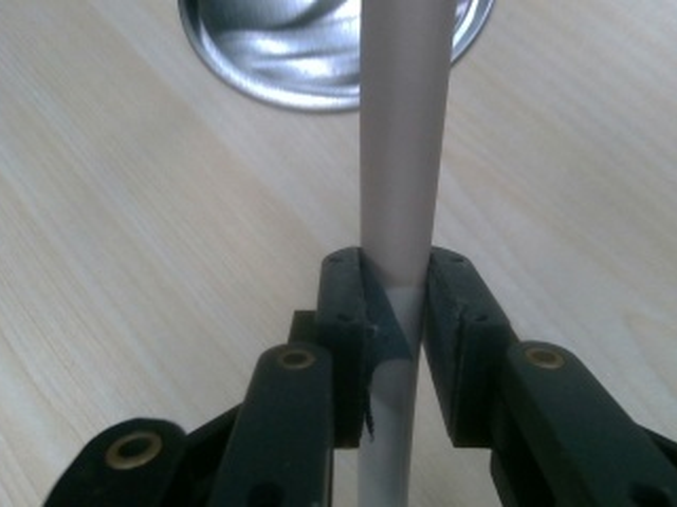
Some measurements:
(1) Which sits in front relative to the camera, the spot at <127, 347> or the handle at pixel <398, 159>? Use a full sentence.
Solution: Of the spot at <127, 347> and the handle at pixel <398, 159>, the shallower in depth is the handle at pixel <398, 159>.
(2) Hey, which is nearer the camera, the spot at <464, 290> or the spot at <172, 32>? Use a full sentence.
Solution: Of the spot at <172, 32> and the spot at <464, 290>, the one nearer the lens is the spot at <464, 290>.
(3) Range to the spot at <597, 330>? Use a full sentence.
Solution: The spot at <597, 330> lies at roughly 166 millimeters from the camera.
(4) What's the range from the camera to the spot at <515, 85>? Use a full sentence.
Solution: The camera is separated from the spot at <515, 85> by 191 millimeters.
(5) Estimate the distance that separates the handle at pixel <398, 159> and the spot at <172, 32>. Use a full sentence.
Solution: A string stretched from the handle at pixel <398, 159> to the spot at <172, 32> would measure 183 millimeters.
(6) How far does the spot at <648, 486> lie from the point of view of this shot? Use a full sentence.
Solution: The spot at <648, 486> appears at a camera distance of 46 millimeters.
